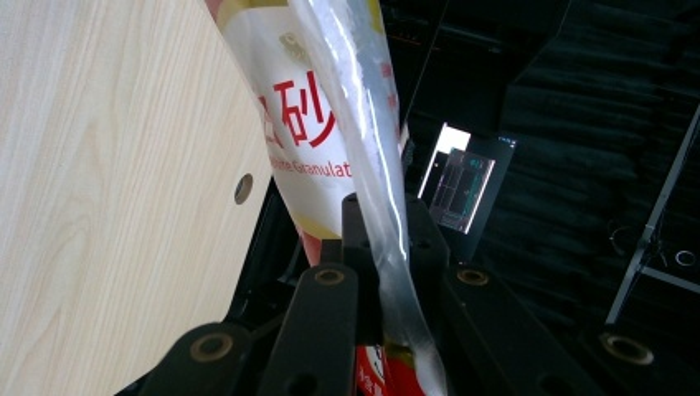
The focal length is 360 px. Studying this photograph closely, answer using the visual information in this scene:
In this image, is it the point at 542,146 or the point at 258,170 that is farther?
the point at 542,146

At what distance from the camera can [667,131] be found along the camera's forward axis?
162.8 cm

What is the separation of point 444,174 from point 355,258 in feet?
5.197

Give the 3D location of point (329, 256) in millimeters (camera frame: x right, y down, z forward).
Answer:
(-5, 14, 87)

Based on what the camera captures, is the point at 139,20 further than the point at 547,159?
No

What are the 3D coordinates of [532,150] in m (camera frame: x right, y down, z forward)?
(0.894, -0.228, 1.745)

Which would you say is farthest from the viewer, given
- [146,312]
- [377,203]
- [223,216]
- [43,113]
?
[223,216]

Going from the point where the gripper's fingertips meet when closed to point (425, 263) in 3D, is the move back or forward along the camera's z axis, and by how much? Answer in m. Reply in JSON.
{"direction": "back", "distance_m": 0.035}

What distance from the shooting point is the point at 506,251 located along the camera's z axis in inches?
71.10

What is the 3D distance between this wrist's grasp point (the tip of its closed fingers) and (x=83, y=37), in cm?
25.5

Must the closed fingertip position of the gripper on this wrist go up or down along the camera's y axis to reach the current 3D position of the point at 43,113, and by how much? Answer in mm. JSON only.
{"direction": "up", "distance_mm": 62}

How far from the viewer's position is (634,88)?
1.642 metres

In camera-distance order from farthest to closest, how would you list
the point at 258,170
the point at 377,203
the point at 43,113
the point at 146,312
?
the point at 258,170 → the point at 146,312 → the point at 43,113 → the point at 377,203

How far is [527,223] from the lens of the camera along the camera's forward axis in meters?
1.776

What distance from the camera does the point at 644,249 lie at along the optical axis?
165.2 centimetres

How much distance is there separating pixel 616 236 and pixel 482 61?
3.444ft

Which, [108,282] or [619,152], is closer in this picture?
[108,282]

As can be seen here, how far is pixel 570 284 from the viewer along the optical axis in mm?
1755

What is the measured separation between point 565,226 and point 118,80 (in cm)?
193.2

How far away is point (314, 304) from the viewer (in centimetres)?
6.3

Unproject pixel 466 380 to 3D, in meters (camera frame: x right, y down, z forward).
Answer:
(0.021, 0.032, 0.063)

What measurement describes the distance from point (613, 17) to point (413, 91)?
1.233 meters

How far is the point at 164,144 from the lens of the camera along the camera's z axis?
0.347 m

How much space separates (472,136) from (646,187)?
0.886m

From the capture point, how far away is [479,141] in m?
1.547

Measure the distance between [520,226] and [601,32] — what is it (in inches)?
38.62

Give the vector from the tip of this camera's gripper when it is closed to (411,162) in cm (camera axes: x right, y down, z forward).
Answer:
(28.3, -17.1, 156.5)
